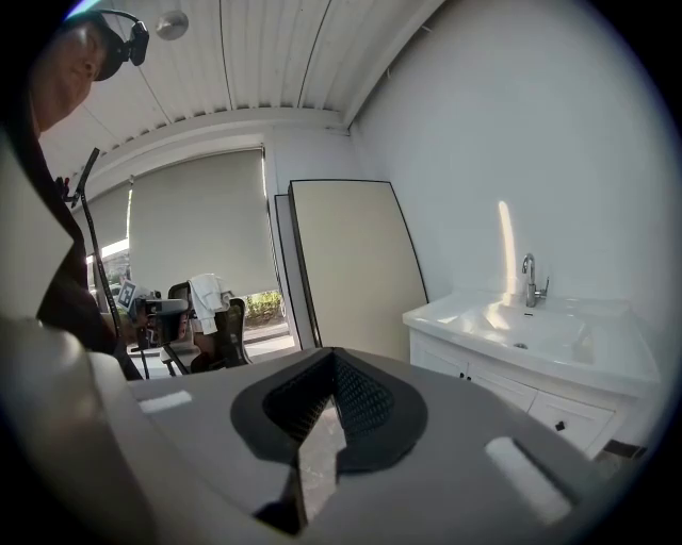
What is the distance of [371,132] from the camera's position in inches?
55.80

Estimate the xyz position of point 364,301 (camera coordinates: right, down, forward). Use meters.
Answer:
(0.182, 0.218, 1.074)

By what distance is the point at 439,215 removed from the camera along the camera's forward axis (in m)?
1.007

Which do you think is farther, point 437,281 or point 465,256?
point 437,281

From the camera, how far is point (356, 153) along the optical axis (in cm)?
168.4

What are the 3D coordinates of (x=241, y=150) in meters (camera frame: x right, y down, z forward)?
(-1.132, -1.399, 1.462)

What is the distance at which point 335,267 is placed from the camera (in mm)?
1065

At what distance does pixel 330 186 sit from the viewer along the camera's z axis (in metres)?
1.182

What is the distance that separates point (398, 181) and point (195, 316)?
1.754 metres

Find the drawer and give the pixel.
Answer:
(570, 422)

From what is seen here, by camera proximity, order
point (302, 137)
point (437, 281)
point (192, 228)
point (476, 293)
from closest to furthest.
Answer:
point (476, 293), point (437, 281), point (192, 228), point (302, 137)

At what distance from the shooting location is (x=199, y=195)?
133.6 centimetres

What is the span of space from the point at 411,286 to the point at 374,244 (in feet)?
1.480

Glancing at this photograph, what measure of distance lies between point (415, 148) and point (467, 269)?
999 mm

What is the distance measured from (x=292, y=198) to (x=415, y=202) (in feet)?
3.159

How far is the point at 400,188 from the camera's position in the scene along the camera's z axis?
4.241 feet

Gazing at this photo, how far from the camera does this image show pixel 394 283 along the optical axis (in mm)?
1165

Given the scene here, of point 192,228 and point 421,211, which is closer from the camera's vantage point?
point 421,211
